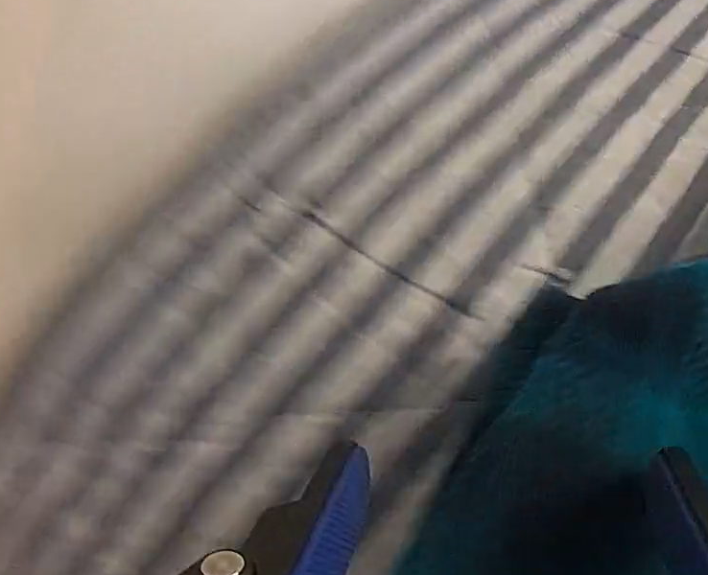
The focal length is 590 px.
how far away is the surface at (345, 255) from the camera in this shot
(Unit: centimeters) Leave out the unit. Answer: 18.8
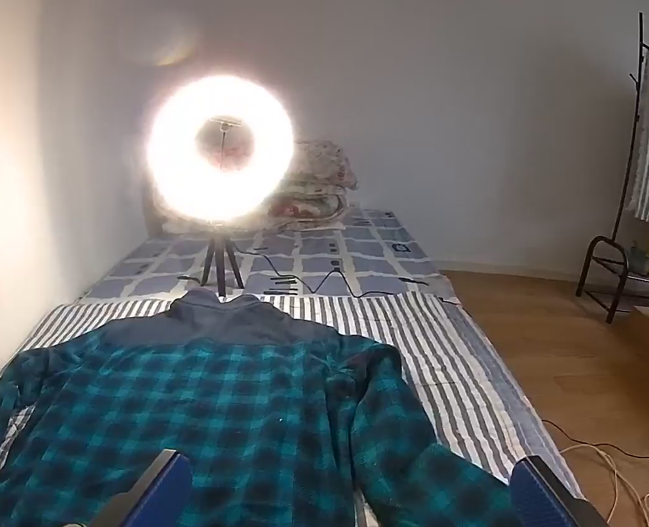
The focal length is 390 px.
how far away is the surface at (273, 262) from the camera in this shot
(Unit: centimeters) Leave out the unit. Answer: 102.2
